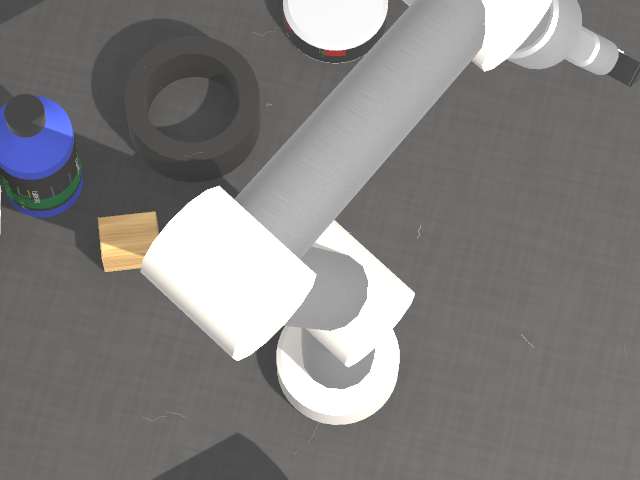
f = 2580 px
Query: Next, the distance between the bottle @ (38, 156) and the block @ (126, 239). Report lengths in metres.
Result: Best guess: 0.11 m.
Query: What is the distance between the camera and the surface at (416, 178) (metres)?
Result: About 2.06 m from the camera.
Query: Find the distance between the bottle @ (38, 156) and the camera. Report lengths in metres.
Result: 1.94 m from the camera.
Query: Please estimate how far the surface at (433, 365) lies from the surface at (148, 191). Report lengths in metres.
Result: I'd say 0.27 m.
